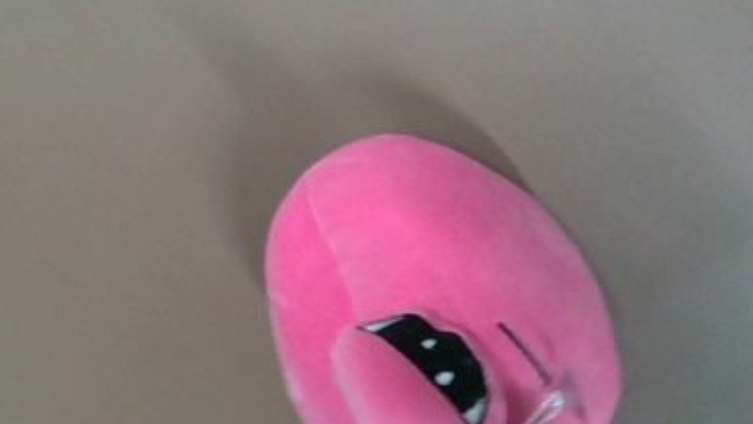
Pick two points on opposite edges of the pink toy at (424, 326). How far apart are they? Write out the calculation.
Real size ≈ 14.7 cm
Edges: (287, 382), (583, 263)
Size in the image = √((583 − 287)² + (382 − 263)²) = 319 px
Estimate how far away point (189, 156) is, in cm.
44.5
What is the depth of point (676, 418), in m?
0.422
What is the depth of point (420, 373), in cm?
27.0
